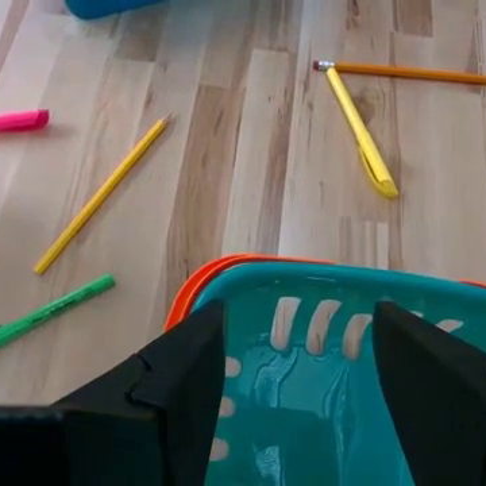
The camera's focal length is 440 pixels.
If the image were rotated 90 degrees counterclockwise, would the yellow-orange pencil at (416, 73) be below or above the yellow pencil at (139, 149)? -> above
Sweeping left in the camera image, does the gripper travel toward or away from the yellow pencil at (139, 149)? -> toward
